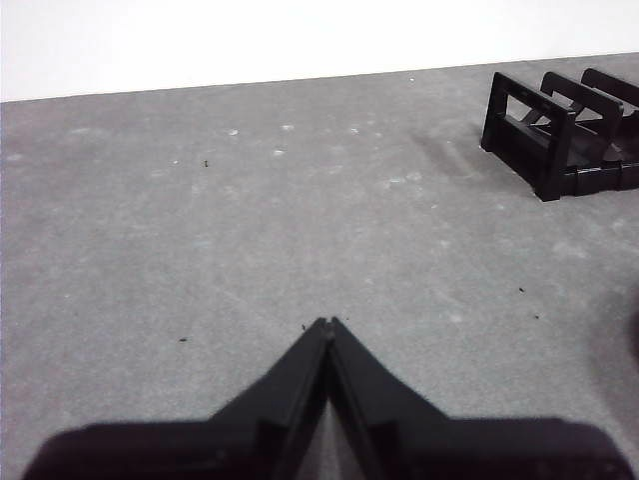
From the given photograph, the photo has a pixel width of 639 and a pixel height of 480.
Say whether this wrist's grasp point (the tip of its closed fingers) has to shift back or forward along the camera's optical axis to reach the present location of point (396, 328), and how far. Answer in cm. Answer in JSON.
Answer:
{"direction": "forward", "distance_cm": 15.3}

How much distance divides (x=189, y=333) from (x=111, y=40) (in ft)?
1.805

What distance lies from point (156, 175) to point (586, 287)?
38.6 centimetres

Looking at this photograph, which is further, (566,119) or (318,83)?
(318,83)

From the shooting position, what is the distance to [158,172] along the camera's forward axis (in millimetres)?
460

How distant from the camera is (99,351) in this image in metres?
0.269

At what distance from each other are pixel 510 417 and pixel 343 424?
161 mm

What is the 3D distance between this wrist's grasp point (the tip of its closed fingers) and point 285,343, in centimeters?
15.1

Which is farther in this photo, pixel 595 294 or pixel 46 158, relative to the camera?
pixel 46 158

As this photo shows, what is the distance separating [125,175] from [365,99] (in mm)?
334

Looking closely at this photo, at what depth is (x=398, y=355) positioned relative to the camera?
259mm

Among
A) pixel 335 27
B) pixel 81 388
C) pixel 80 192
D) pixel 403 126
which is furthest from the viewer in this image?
pixel 335 27

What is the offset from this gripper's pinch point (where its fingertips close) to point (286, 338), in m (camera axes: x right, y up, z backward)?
(-0.026, -0.029, -0.149)

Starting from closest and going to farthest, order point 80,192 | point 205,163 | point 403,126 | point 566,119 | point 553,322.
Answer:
1. point 553,322
2. point 566,119
3. point 80,192
4. point 205,163
5. point 403,126

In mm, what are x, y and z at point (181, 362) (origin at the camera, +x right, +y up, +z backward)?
(-83, -70, -260)

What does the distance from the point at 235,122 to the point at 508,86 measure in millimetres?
319

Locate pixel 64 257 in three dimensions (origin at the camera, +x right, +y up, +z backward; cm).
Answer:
(-19.9, -1.3, -34.5)

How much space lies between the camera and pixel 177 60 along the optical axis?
2.222 feet

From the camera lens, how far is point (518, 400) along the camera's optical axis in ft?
0.765

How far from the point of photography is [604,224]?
0.359 m

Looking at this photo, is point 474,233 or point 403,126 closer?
point 474,233

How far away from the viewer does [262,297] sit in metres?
0.302

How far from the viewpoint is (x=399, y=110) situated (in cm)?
58.6

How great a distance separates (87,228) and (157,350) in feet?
0.545

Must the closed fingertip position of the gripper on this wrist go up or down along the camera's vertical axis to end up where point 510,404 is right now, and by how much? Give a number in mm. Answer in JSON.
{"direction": "down", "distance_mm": 53}

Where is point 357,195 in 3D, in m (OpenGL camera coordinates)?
(0.028, 0.041, -0.409)

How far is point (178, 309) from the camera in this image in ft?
0.968
